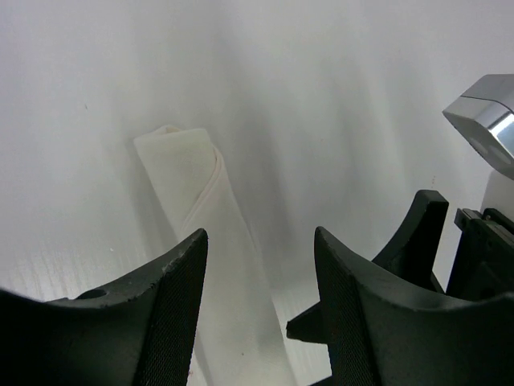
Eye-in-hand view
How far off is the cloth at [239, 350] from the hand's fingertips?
11.1cm
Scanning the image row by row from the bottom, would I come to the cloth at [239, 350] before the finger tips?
yes
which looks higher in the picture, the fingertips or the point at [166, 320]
the fingertips
